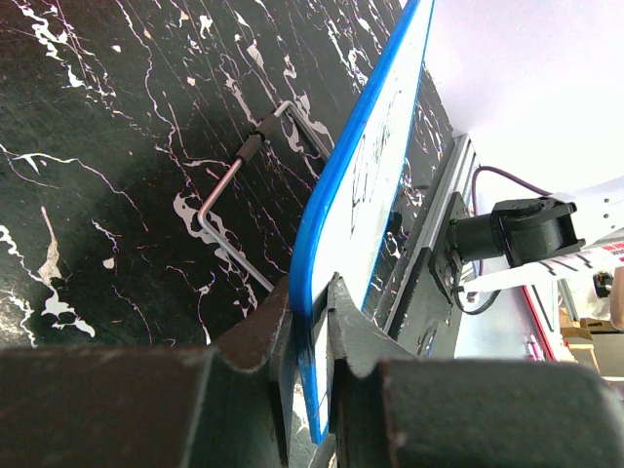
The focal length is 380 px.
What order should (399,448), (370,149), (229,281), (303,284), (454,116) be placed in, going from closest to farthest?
1. (399,448)
2. (303,284)
3. (370,149)
4. (229,281)
5. (454,116)

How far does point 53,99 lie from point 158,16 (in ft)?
0.327

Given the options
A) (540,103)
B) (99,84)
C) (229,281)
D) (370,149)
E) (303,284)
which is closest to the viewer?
(303,284)

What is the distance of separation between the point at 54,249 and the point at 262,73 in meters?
0.213

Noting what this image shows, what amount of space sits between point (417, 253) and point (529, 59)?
1.405 feet

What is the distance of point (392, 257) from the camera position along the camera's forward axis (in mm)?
423

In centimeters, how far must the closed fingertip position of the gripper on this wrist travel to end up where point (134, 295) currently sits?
10.4

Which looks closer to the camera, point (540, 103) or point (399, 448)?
point (399, 448)

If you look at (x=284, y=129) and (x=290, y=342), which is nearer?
(x=290, y=342)

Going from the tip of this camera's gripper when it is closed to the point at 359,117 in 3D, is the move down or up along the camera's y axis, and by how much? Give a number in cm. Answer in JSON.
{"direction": "up", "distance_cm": 5.9}

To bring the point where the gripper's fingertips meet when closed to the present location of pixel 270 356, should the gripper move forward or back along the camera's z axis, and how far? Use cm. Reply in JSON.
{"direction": "back", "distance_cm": 7.3}

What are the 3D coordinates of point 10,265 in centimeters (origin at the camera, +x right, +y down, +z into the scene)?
(-12.9, 1.2, 16.0)

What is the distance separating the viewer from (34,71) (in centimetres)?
18.2

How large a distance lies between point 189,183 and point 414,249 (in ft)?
1.035

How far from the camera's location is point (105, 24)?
215 millimetres

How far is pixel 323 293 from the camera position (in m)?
0.121

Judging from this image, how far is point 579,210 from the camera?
0.443 meters

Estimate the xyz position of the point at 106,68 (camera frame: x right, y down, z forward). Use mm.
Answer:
(-116, -94, 210)

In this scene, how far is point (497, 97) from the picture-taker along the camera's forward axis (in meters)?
0.693

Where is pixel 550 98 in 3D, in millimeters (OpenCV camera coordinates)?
(418, -245, 663)

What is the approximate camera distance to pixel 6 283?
0.158m

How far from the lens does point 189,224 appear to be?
23.2 centimetres

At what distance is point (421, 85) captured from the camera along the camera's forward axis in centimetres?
61.5

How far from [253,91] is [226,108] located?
3.8 centimetres

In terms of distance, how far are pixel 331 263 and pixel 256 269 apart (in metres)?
0.146

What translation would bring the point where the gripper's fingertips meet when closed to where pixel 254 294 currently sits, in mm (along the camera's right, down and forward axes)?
(-38, 20, 111)

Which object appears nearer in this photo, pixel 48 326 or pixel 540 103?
pixel 48 326
